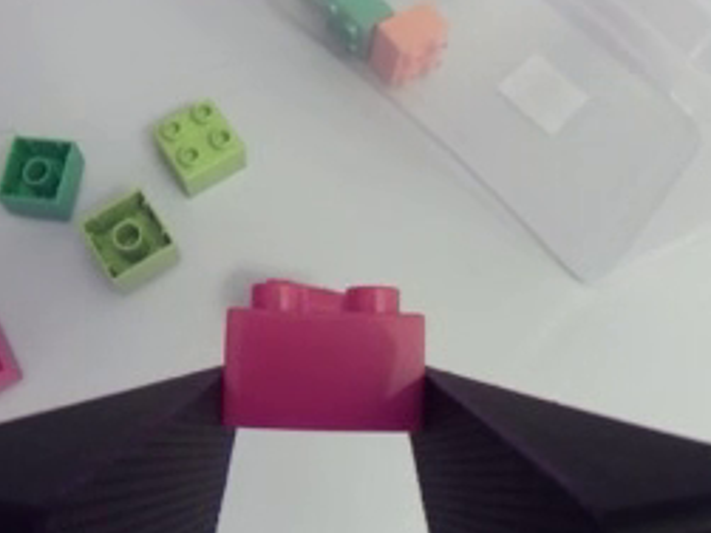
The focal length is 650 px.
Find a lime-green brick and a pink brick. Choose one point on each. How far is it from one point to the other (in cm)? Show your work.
Lime-green brick: pixel (196, 140), depth ≈ 28.2 cm
Pink brick: pixel (321, 344), depth ≈ 9.3 cm
Difference in the image plane ≈ 7.8 cm
Depth difference = 28.2 - 9.3 = 18.9 cm
Straight-line distance = sqrt(difference in the image plane^2 + depth difference^2) = sqrt(7.8^2 + 18.9^2) = 20.4 cm
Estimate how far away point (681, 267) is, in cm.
29.6
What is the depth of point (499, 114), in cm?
25.0
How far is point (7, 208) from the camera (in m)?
0.268
